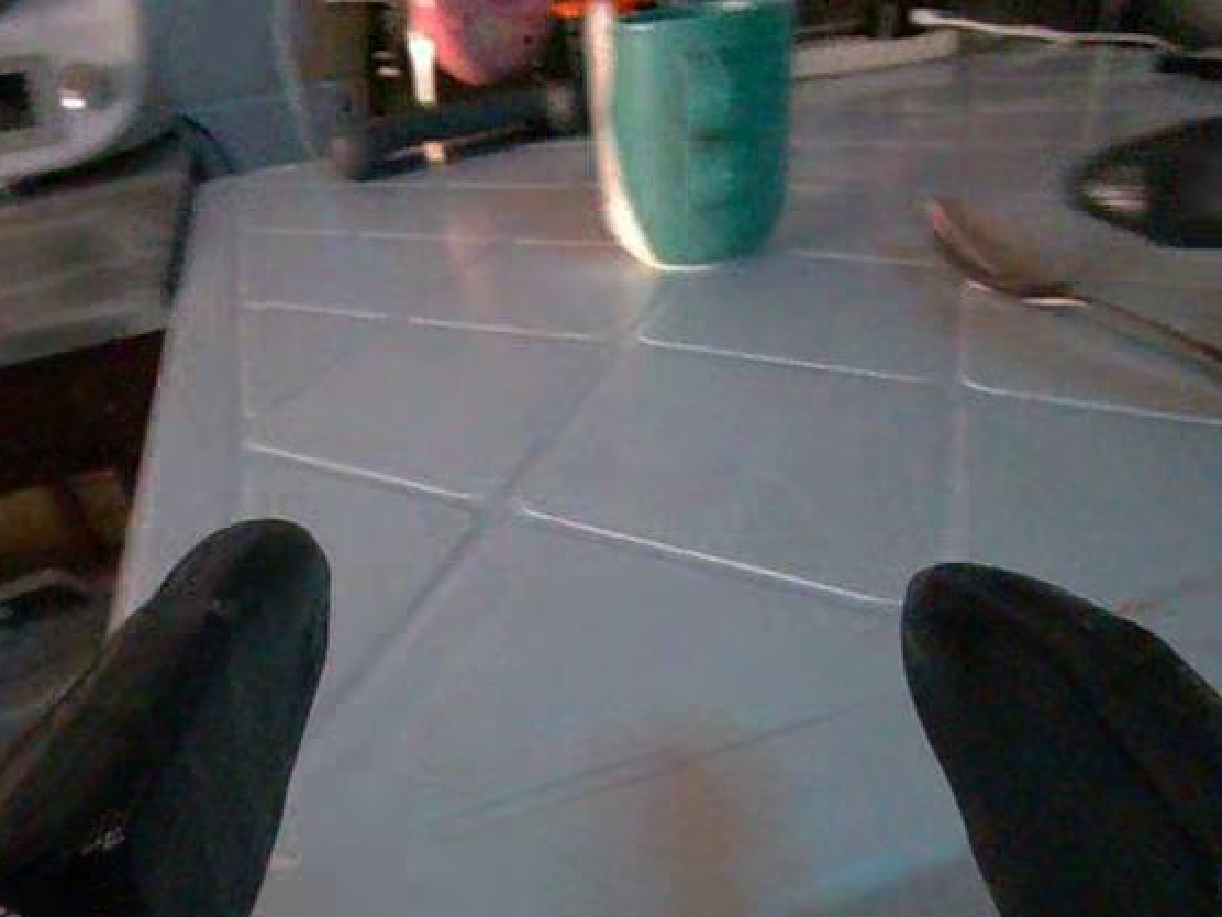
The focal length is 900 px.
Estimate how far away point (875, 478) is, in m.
0.229
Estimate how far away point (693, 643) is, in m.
0.187
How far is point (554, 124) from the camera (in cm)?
67.0
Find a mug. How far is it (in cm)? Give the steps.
Position in the image: (693, 135)
Opposite edges: (592, 135), (787, 135)
Span in the image = 787 - 592 = 195 px
Physical span ≈ 7.9 cm
Depth = focal length × physical span / span in the image = 900 × 7.9 / 195 = 36.5 cm
